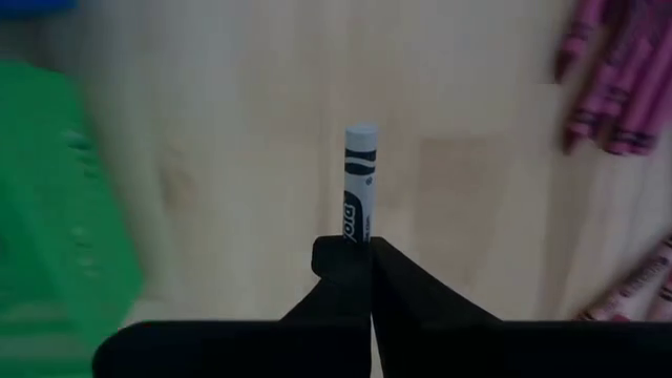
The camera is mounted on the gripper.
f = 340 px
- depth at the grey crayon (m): 0.091
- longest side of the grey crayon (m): 0.032
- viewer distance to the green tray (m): 0.145
